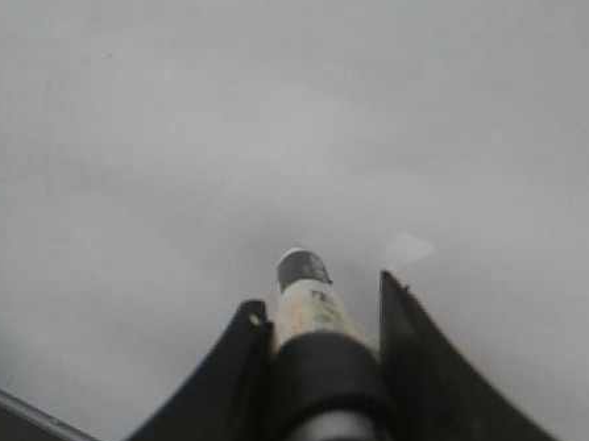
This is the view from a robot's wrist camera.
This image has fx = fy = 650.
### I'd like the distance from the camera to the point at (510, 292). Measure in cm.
About 27.8 cm.

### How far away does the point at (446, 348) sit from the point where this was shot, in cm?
About 9.3 cm.

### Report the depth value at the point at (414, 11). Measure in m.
About 0.236 m.

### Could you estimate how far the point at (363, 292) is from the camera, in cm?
About 31.2 cm.

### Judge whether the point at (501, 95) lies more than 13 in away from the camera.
No.

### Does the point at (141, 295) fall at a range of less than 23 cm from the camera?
No.

